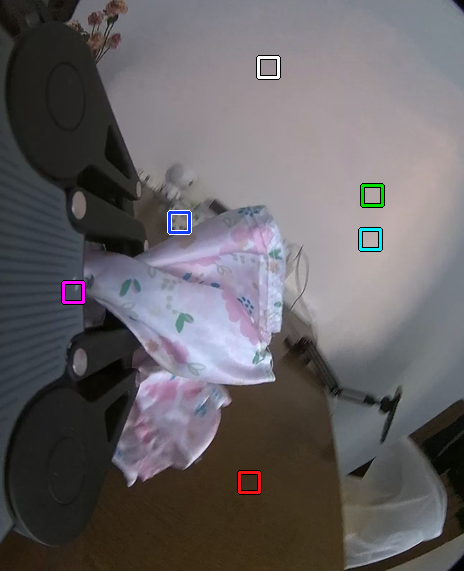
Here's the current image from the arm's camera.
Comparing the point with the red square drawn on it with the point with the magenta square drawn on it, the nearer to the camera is the point with the magenta square drawn on it.
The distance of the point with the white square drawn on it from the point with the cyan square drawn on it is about 65.7 cm.
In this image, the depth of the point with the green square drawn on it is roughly 67.4 cm.
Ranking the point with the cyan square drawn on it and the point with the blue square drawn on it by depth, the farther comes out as the point with the cyan square drawn on it.
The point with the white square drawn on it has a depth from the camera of 67.4 cm.
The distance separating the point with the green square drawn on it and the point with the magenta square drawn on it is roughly 80.9 cm.
